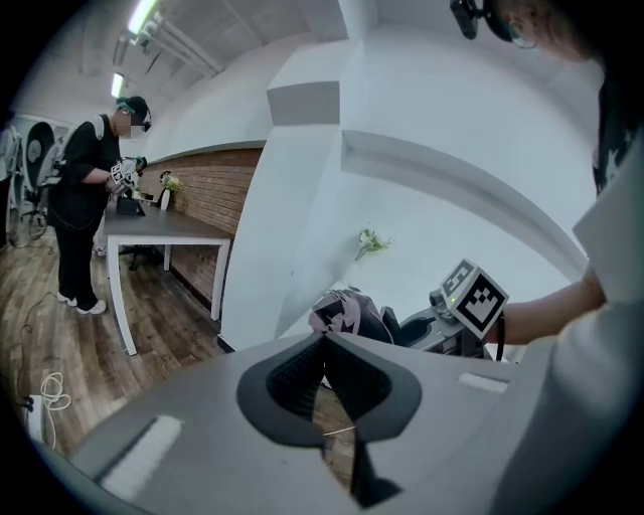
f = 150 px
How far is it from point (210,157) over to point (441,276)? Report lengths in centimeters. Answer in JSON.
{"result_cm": 205.6}
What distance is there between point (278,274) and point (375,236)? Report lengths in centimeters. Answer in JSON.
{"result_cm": 46.6}
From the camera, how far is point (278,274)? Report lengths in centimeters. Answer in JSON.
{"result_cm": 69.3}
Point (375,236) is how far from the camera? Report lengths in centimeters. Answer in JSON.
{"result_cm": 60.7}
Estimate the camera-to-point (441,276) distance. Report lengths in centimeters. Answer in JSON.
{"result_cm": 64.0}
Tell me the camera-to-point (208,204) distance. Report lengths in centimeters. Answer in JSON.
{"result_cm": 114.8}
